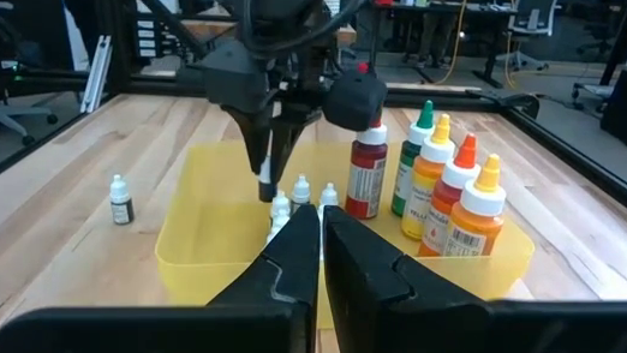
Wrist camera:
Between point (x=559, y=42) and point (x=574, y=294), the lens is nearest to point (x=574, y=294).
For point (x=378, y=40) versus point (x=93, y=305), the deeper object is point (x=378, y=40).
Of point (x=623, y=31) and point (x=487, y=252), the one sitting further away is point (x=623, y=31).
The camera depth at point (x=260, y=245) is 357 mm.
The segment joining point (x=93, y=305) and point (x=623, y=31) has a length of 4915 mm.
